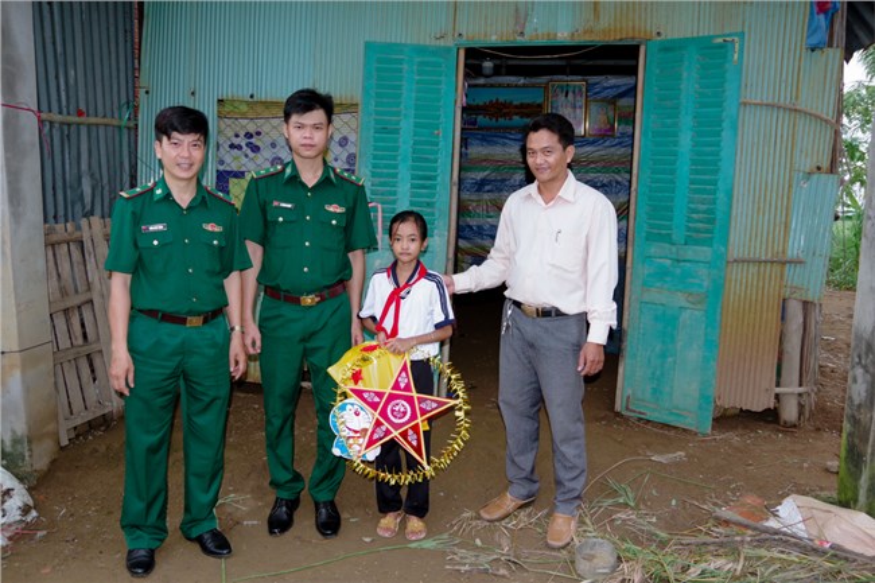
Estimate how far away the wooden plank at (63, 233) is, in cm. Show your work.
Opposite edges: (44, 236), (82, 233)
True span ~ 23.4 cm
Span in pixels = sqrt((82 - 44)**2 + (236 - 233)**2) = 38 px
Focal length ~ 720 px
Depth = focal length * true span / span in pixels = 720 * 23.4 / 38 = 443.4 cm
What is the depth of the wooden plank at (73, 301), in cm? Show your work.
Opposite edges: (49, 308), (92, 295)
True span ~ 27.7 cm
Span in pixels = sqrt((92 - 49)**2 + (308 - 295)**2) = 45 px
Depth = focal length * true span / span in pixels = 720 * 27.7 / 45 = 443.2 cm
